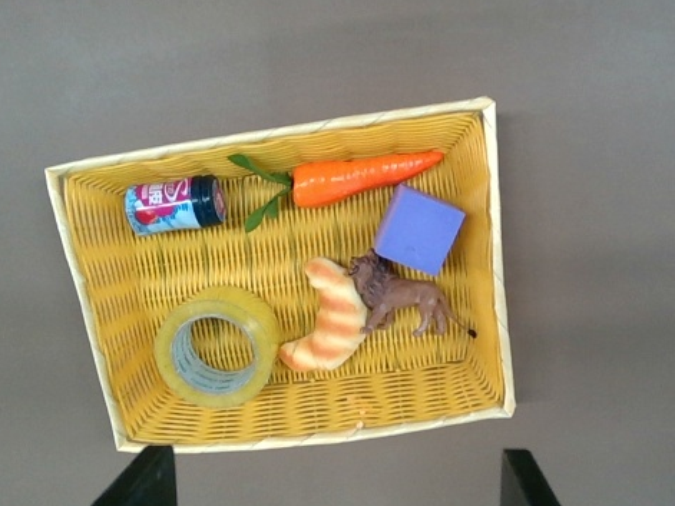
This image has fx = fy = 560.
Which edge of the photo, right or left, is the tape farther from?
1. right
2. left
1
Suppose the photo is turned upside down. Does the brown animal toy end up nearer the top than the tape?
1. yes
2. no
2
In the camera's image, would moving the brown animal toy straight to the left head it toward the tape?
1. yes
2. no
1
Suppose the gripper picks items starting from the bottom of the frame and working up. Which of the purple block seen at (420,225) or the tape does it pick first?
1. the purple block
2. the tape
2
